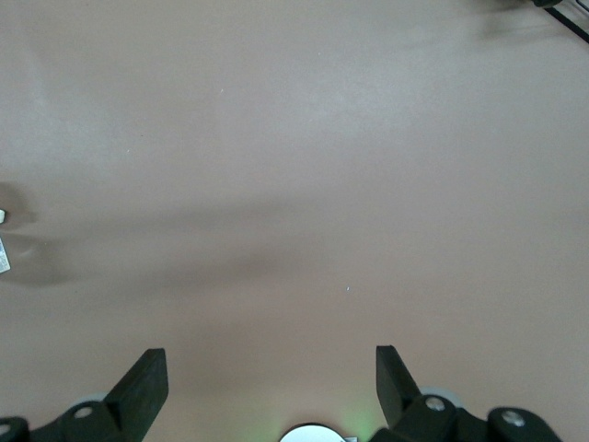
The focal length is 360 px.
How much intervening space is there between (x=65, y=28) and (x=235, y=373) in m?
0.65

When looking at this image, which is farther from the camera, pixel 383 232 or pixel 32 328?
pixel 32 328

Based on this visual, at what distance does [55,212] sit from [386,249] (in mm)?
579

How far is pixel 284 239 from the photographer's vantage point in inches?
24.40

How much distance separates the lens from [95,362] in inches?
26.74

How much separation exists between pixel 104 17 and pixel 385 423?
86.9 centimetres

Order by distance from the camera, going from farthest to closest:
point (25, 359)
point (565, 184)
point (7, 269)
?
point (25, 359), point (7, 269), point (565, 184)

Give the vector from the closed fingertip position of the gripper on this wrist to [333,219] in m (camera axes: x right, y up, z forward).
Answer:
(0.074, 0.065, 0.447)

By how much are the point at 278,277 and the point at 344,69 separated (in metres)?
0.36

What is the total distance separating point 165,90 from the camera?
566 millimetres

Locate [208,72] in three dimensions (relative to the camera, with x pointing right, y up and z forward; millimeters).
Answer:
(-139, 237, 559)

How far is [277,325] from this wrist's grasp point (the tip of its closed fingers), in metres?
0.51

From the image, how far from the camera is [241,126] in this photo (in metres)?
0.58

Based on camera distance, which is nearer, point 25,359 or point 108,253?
point 108,253

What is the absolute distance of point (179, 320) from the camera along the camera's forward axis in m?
0.66

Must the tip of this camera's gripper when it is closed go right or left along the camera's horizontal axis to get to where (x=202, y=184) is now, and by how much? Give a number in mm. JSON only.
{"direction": "left", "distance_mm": 147}

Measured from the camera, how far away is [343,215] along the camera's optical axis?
60.8 cm

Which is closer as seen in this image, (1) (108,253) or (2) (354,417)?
(1) (108,253)

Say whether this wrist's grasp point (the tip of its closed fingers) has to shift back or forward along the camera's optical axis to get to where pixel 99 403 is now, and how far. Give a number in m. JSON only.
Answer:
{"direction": "back", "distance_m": 0.054}

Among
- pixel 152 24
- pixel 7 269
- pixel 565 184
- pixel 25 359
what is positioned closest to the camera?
pixel 152 24

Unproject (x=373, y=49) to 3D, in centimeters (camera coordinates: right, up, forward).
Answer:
(11.8, 26.8, 54.8)

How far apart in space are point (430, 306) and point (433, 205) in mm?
185

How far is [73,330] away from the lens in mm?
664

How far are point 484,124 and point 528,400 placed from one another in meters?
0.54

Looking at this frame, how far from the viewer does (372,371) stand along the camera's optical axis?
0.68m

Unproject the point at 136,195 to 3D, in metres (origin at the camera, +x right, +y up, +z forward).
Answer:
(-0.273, 0.046, 0.605)

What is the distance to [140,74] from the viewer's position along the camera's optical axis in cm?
56.1
